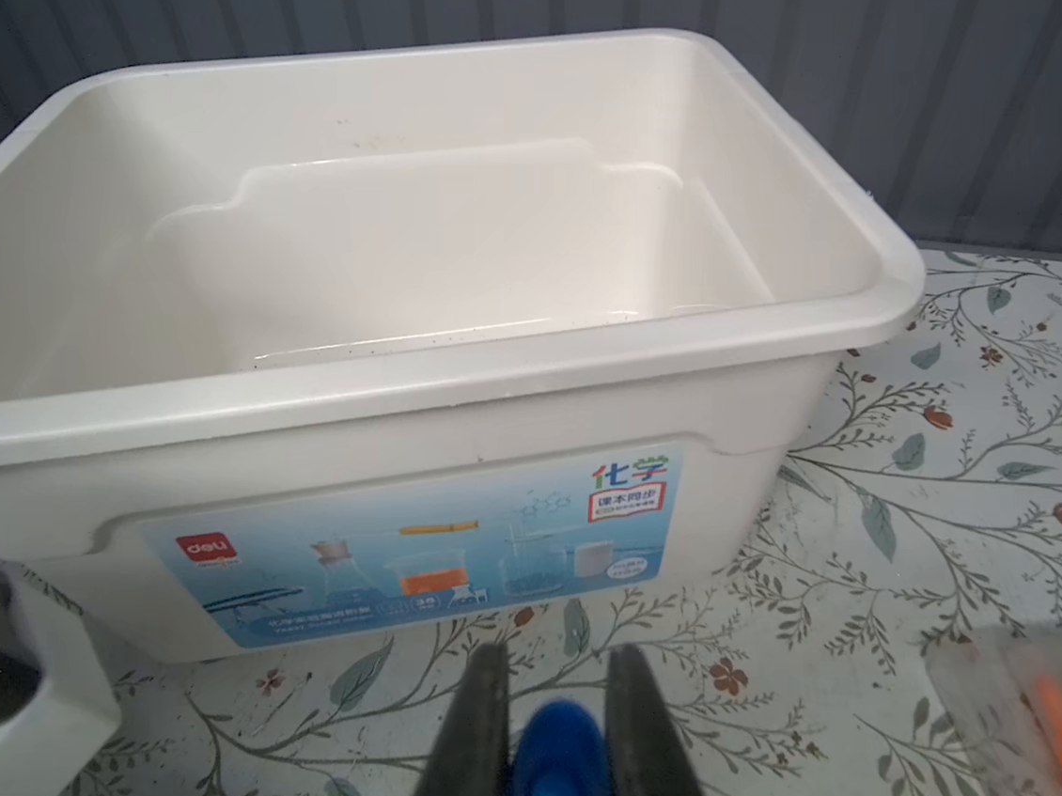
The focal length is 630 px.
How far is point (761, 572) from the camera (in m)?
0.305
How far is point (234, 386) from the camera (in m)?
0.160
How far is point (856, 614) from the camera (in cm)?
29.0
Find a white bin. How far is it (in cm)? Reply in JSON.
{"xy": [265, 295], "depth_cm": 38.4}
